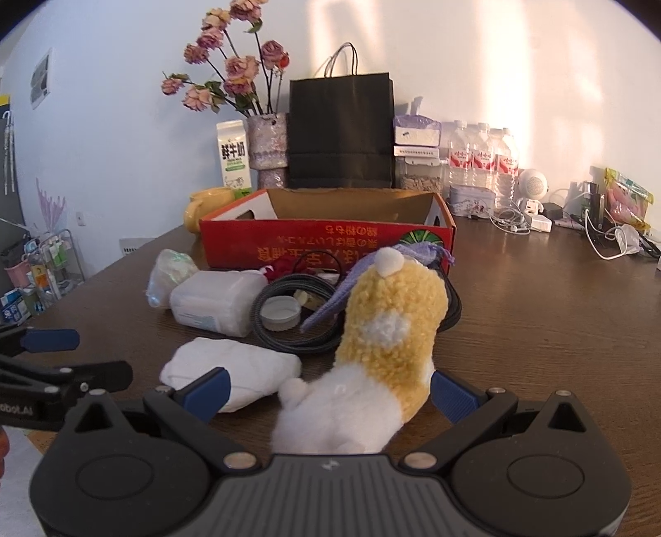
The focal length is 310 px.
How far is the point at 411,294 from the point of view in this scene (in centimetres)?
15.2

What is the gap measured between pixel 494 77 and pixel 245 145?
26.22 inches

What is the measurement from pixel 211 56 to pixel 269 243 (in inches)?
32.17

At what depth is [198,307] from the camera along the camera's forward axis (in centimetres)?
26.7

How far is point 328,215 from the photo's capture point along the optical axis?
1.866ft

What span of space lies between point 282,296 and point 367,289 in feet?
0.483

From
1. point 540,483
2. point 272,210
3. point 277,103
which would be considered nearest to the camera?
point 540,483

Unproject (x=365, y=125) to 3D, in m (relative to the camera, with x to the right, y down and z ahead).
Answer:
(0.077, -0.395, 0.621)

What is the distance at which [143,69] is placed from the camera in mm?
751

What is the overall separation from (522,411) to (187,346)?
25.5 cm

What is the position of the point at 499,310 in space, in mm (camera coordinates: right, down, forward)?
(183, 13, 300)

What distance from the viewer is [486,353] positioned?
244 mm

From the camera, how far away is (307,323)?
0.234m

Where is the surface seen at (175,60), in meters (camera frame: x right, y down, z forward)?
(-0.538, -0.821, 0.719)

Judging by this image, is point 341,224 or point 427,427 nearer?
point 427,427

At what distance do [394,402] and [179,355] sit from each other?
186mm

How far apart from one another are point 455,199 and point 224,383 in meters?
0.648

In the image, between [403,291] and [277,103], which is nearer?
[403,291]

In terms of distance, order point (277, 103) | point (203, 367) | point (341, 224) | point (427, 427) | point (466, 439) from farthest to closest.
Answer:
1. point (277, 103)
2. point (341, 224)
3. point (203, 367)
4. point (427, 427)
5. point (466, 439)

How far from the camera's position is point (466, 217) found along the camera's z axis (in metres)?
0.618

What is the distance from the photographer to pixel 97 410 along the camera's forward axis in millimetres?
65

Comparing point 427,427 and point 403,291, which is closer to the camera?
point 403,291

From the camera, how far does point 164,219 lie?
1.058 m
